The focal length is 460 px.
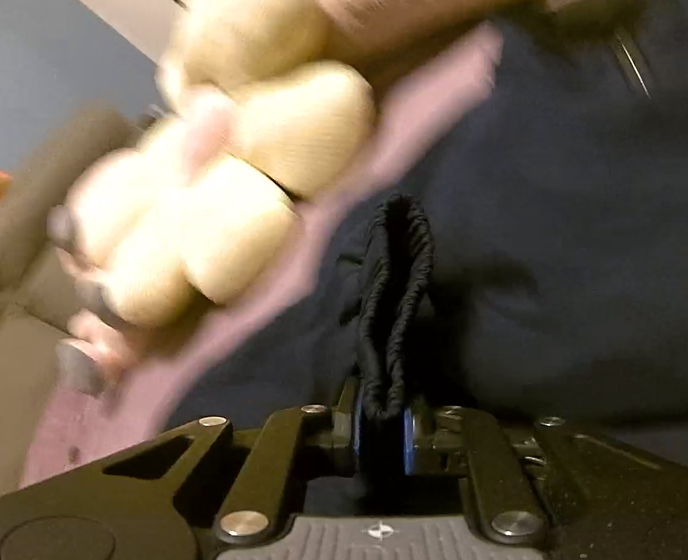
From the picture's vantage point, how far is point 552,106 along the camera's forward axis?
0.219 metres

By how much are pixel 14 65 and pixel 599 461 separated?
2.427 m

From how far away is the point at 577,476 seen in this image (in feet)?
0.203

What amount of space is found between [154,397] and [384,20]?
1.750 feet

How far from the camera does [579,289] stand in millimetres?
145

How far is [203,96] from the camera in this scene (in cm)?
59.2

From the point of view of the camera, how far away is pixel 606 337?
0.420 ft

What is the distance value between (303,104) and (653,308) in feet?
1.386

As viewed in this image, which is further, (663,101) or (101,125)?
(101,125)

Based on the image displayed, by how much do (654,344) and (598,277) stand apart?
35mm

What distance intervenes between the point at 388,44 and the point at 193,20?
281 mm

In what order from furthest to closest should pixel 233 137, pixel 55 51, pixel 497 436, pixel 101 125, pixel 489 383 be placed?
pixel 55 51 > pixel 101 125 > pixel 233 137 > pixel 489 383 > pixel 497 436

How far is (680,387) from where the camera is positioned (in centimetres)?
10.4

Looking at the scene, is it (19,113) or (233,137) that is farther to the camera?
(19,113)

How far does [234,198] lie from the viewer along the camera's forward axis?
0.501 metres

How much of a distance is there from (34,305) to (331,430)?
1424 mm

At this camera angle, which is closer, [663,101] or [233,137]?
[663,101]

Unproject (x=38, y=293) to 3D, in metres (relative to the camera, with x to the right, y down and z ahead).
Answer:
(-0.940, 0.042, 1.190)

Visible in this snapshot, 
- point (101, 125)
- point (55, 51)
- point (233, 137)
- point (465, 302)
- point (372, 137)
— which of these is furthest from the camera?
point (55, 51)

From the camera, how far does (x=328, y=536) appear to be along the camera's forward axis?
0.055 metres

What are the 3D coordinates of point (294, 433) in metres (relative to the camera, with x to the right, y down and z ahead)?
(-0.010, 0.030, 0.086)

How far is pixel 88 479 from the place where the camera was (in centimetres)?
6.2

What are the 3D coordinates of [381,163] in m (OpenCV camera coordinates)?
(0.035, -0.114, 0.441)
